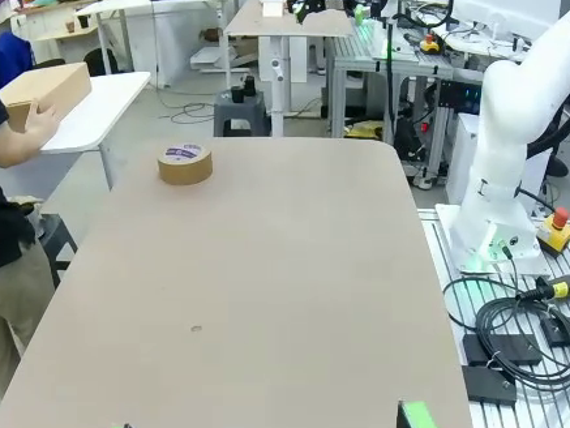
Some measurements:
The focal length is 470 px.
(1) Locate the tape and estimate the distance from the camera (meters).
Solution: [184, 163], 0.895 m
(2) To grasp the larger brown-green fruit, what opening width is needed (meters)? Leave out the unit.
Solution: larger brown-green fruit not visible
